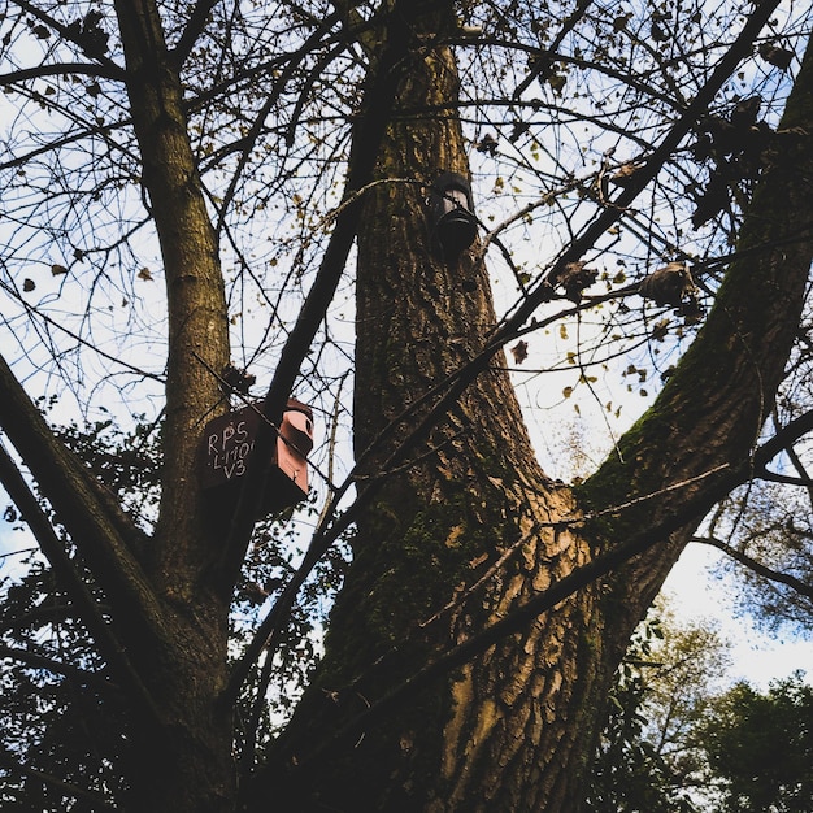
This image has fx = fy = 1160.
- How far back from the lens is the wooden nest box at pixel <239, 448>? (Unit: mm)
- 2634 mm
